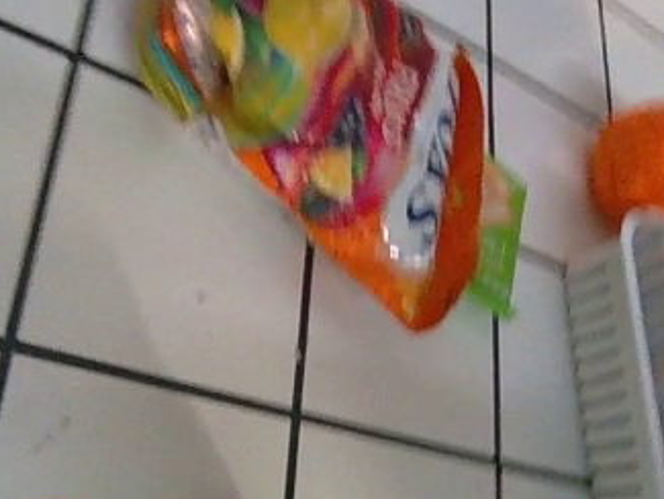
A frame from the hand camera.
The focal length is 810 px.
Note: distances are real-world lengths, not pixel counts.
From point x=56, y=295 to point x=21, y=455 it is 4.7 centimetres.
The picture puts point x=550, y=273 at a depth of 38.6 centimetres.
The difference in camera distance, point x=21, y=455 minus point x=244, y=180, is -7.5 centimetres.
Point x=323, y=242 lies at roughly 27.5 centimetres from the camera.
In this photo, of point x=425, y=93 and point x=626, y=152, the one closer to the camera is point x=425, y=93.
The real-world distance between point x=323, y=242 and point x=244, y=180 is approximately 3.9 centimetres.
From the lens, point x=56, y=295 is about 23.4 centimetres away.
